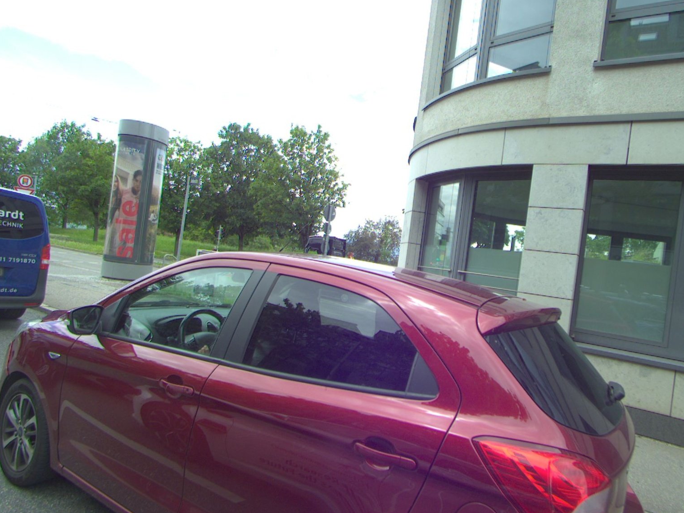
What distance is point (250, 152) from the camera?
138 feet

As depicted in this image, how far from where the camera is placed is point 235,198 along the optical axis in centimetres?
4062

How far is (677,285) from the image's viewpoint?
4469mm

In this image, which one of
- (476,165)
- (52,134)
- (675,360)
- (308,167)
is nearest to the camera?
(675,360)

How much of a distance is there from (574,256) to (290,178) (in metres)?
29.6

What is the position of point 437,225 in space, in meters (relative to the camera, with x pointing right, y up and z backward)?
(1.57, 0.49, -7.24)

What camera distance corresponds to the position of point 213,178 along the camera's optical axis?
40557 mm

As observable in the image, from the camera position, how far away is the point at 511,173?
565cm

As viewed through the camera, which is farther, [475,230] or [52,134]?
[52,134]

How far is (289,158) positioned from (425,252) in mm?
28281

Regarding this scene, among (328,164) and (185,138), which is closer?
(328,164)

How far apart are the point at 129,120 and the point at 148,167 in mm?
1449

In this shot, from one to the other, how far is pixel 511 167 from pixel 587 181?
95 centimetres

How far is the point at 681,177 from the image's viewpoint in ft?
14.8

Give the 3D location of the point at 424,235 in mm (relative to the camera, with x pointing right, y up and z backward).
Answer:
(1337, 329, -7118)

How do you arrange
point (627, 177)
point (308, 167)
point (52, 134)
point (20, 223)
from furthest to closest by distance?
1. point (52, 134)
2. point (308, 167)
3. point (20, 223)
4. point (627, 177)

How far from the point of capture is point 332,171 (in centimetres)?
3161

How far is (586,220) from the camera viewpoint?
5017mm

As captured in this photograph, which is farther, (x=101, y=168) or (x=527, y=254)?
(x=101, y=168)

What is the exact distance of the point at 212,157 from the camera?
138ft

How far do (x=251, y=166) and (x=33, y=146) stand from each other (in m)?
31.5

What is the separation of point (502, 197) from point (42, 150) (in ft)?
200

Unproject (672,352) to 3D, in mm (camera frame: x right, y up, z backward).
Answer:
(3497, -977, -4452)
